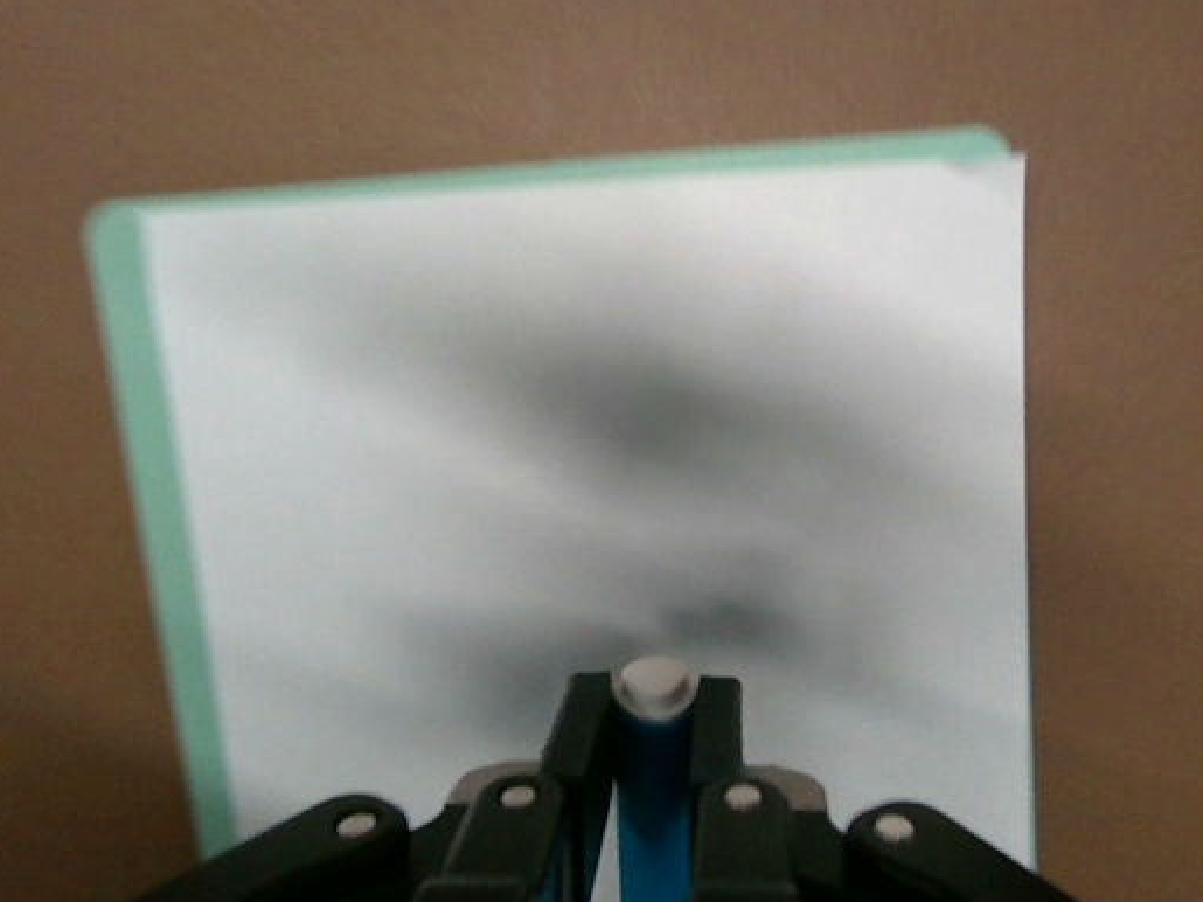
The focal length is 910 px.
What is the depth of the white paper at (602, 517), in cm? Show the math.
Real size ≈ 20.9 cm
Edge pixels: (190, 524), (1024, 511)
Size in pixels = √((1024 - 190)² + (524 - 511)²) = 834 px
Distance = focal length · real size / size in pixels = 910 · 20.9 / 834 = 22.8 cm
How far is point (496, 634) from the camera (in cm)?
23.0
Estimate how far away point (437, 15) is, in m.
0.210
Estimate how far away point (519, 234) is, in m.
0.216
